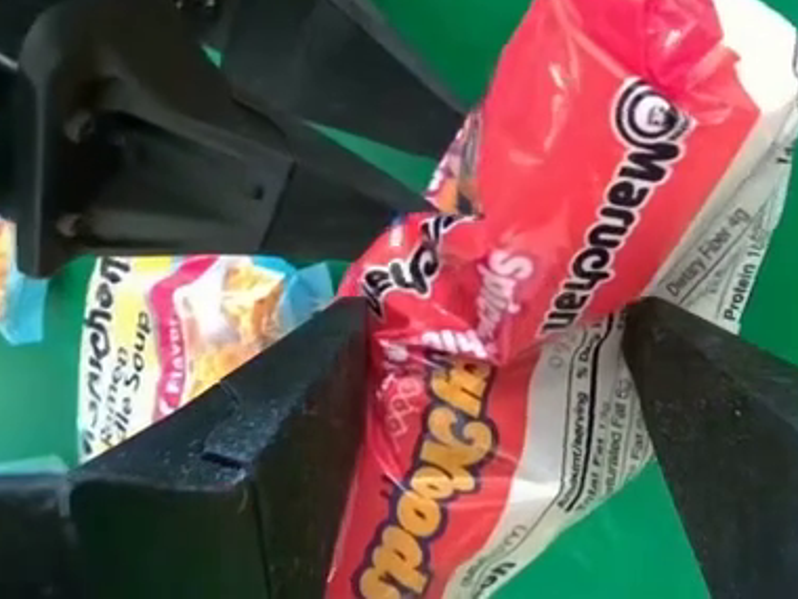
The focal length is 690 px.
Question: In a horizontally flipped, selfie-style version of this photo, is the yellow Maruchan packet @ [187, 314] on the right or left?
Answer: right

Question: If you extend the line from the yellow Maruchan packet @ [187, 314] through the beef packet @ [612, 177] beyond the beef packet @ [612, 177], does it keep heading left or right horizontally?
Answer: right

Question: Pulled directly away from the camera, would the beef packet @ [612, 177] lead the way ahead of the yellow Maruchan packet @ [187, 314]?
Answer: no

